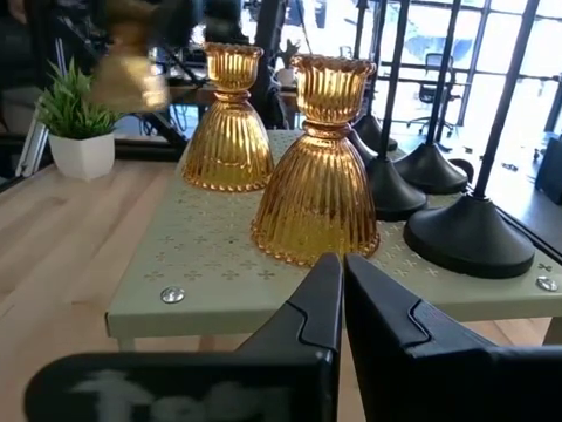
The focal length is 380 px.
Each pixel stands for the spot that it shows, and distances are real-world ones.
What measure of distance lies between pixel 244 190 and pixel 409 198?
0.360 feet

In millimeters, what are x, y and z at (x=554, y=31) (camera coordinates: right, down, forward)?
(2813, -1853, 3655)

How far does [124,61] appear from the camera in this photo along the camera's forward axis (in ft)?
1.181

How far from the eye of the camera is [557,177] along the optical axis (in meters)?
3.109

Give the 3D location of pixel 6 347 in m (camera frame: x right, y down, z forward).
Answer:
(-0.212, 0.106, 0.313)

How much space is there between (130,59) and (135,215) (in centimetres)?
23.3

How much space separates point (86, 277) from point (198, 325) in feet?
0.979

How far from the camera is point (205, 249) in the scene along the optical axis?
0.193 meters

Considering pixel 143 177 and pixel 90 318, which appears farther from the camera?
pixel 143 177

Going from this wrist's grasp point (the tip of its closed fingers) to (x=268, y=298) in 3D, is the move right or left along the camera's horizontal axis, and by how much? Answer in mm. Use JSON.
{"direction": "left", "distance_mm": 24}

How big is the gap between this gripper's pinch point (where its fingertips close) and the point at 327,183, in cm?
7.9

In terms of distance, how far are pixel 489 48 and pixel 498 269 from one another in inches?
176.82

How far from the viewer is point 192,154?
10.92 inches

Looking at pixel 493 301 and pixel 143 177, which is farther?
pixel 143 177

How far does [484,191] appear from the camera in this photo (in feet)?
0.612

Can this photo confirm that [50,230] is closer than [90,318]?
No

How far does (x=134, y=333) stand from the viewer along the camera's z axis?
150 millimetres

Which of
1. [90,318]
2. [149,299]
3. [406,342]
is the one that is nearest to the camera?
[406,342]

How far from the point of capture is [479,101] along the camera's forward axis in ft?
13.480

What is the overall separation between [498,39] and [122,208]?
435.9 cm

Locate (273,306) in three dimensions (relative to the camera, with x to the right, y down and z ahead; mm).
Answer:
(-3, 38, 155)

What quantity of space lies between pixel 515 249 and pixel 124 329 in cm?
18.3

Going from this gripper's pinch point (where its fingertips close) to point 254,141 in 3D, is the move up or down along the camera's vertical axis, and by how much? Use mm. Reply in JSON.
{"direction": "up", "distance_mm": 67}

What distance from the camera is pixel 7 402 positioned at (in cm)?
26.9

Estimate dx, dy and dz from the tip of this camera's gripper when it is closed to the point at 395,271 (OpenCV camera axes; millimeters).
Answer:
(36, 11, 73)

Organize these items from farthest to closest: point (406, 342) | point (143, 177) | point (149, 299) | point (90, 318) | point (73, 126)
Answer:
1. point (143, 177)
2. point (73, 126)
3. point (90, 318)
4. point (149, 299)
5. point (406, 342)

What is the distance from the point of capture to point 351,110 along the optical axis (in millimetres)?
177
